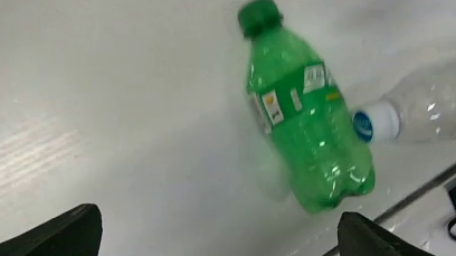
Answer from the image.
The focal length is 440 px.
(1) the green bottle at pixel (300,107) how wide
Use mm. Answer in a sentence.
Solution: The green bottle at pixel (300,107) is approximately 59 millimetres in width.
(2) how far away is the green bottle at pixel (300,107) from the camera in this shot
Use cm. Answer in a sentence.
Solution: The distance between the lens and the green bottle at pixel (300,107) is 29.3 centimetres.
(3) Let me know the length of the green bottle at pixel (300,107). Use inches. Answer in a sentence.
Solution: Physically, the green bottle at pixel (300,107) is about 6.0 inches in length.
